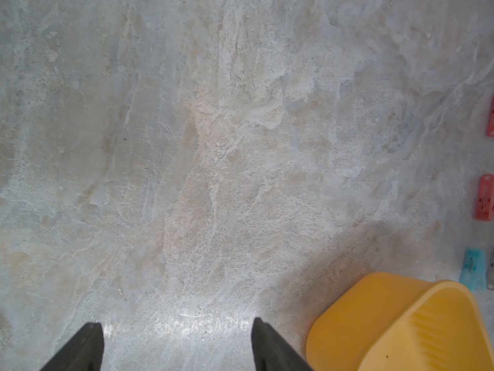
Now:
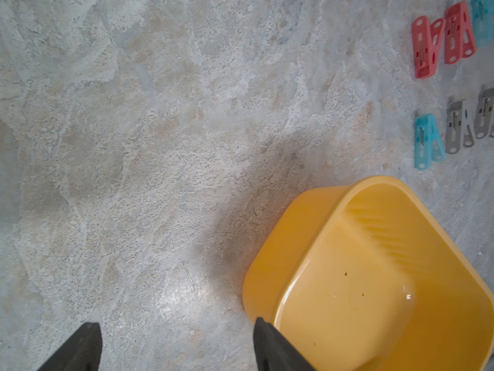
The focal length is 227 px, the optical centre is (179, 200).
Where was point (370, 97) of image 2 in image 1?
[439, 217]
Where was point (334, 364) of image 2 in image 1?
out of view
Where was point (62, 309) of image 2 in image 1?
[174, 285]
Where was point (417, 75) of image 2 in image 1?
[475, 216]
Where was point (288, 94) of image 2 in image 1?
[383, 190]
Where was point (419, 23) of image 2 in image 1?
[487, 178]
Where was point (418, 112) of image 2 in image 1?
[469, 244]
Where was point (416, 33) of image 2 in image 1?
[482, 185]
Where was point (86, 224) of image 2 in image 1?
[217, 225]
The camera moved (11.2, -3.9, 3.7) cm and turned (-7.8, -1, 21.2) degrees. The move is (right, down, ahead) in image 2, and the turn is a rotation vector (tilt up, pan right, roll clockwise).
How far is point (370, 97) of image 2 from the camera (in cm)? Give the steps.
Match in image 1: (439, 217)
Lens distortion: small, but non-square pixels can throw off triangulation
Depth by eye ~ 23.4 cm
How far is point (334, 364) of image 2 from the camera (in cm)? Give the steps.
Match in image 1: out of view, so can't triangulate
Depth by eye ~ 24.5 cm
